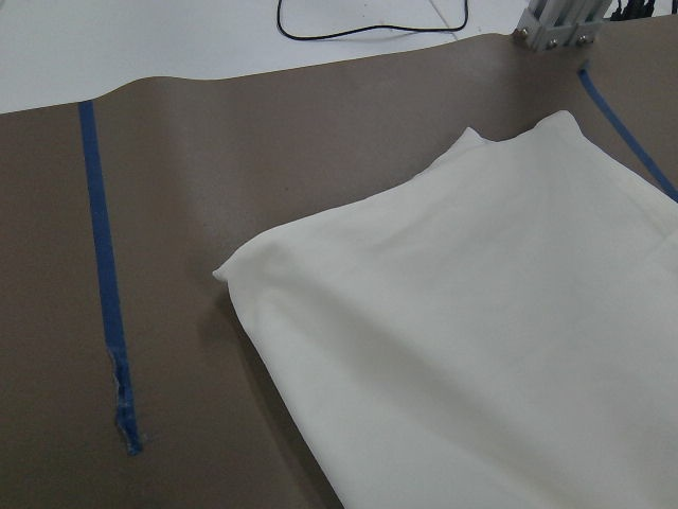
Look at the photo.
Q: From the viewpoint of this shot, is the spot at x=391, y=277 under 0.5 meters away?
A: yep
Q: Depth to the spot at x=468, y=124, please. Round it.
A: 0.39 meters
Q: In this picture, how far from the camera is the spot at x=524, y=148? Round it.
A: 0.38 meters
Q: The spot at x=638, y=183 vs the spot at x=563, y=409, which is nearer the lens?
A: the spot at x=563, y=409
Q: Check: the spot at x=122, y=17 nearer than 0.43 meters to camera?
A: nope
